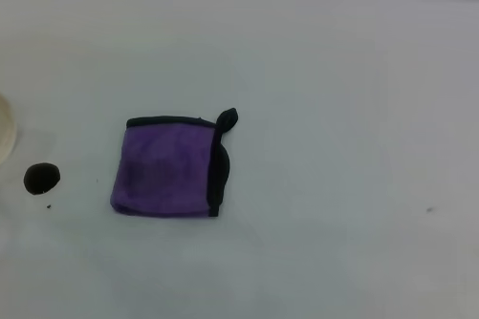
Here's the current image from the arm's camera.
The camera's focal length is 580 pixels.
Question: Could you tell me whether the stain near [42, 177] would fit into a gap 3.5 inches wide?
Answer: yes

